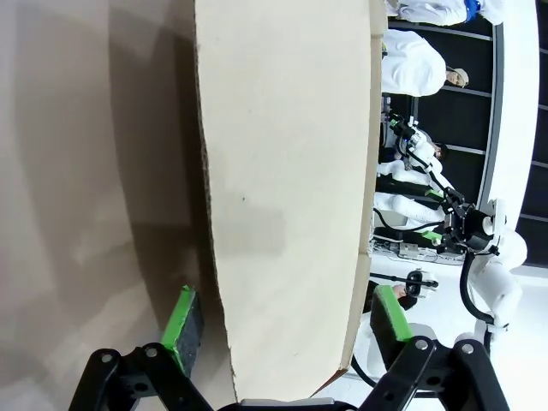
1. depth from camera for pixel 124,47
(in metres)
0.122 m
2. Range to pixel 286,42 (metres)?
0.128 m
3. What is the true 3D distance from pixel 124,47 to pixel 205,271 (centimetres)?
15.9 cm
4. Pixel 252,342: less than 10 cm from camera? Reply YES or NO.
NO
